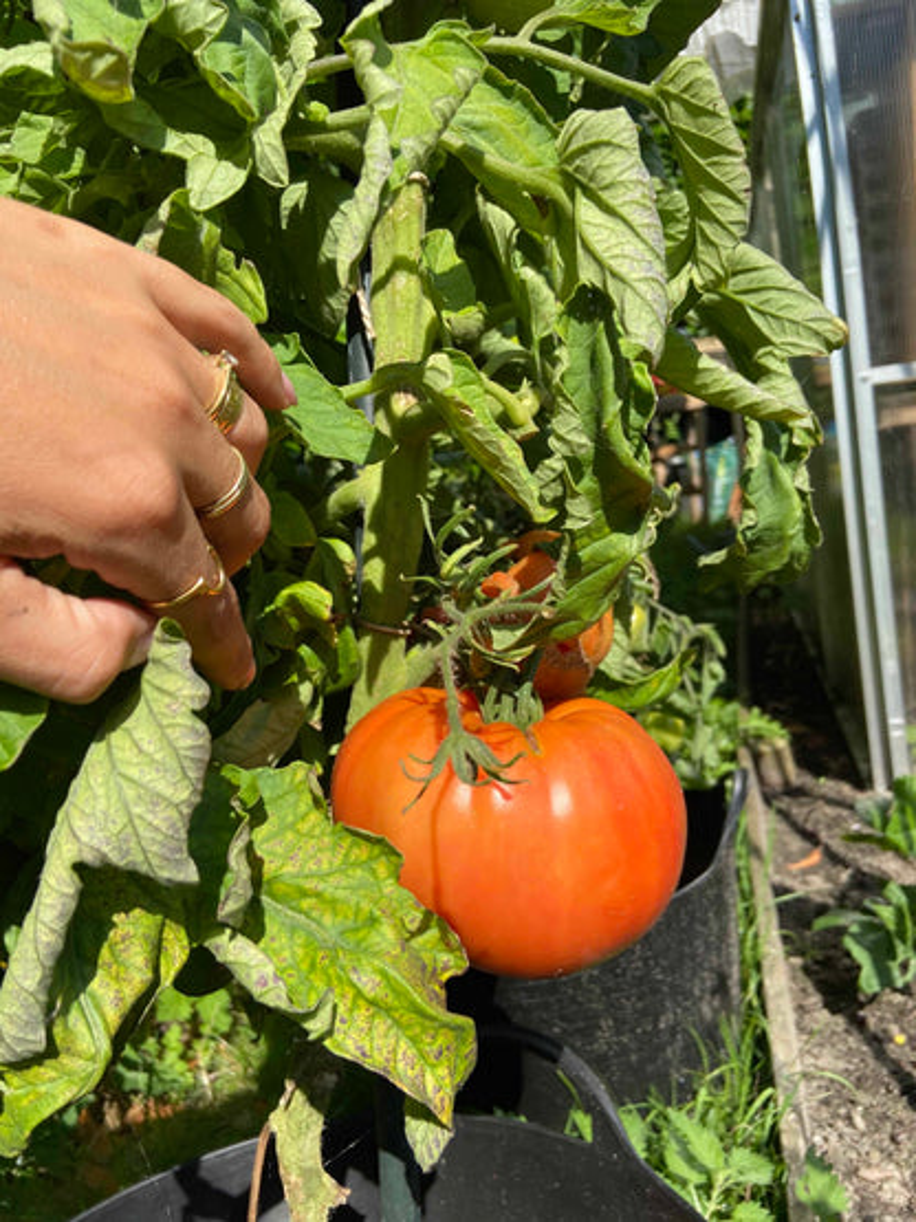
How far does the gold ring located at (227, 395) extend at its longest? -> About 0.019 metres
Figure out the length of the green leaf located at (351, 945). -> About 0.108 metres
How far should the jaws open to grab the ripening orange tomato located at (520, 828)? -> About 0.104 metres
I need the actual distance from the ripening orange tomato located at (520, 828) to the green leaf located at (351, 945), not the on-screen one. -> About 0.065 metres
Find the true width of the green leaf located at (351, 945). -> About 0.049 metres
For my lab report, what is the width of the green tomato stem located at (404, 459)? -> About 0.015 metres
Which one is closer up, the ripening orange tomato located at (520, 828) or the gold ring located at (227, 395)? -> The gold ring
